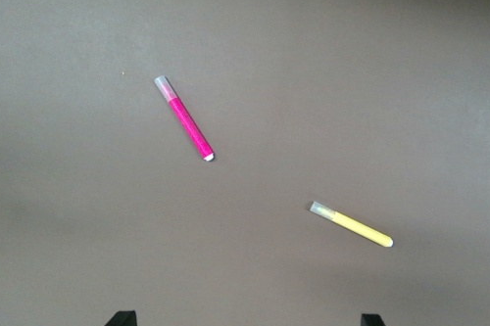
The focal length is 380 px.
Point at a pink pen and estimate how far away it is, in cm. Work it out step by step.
Location: (161, 81)
Opposite edges: (158, 77), (211, 159)
Span in pixels = √((211 − 158)² + (159 − 77)²) = 98 px
Physical span ≈ 13.5 cm
Distance = focal length × physical span ÷ span in pixels = 380 × 13.5 ÷ 98 = 52.3 cm
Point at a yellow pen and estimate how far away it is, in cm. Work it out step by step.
Location: (319, 209)
Opposite edges: (311, 205), (392, 244)
Span in pixels = √((392 − 311)² + (244 − 205)²) = 90 px
Physical span ≈ 13.4 cm
Distance = focal length × physical span ÷ span in pixels = 380 × 13.4 ÷ 90 = 56.6 cm
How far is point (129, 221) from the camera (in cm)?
55.9
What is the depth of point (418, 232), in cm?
56.8
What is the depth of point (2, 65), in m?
0.525
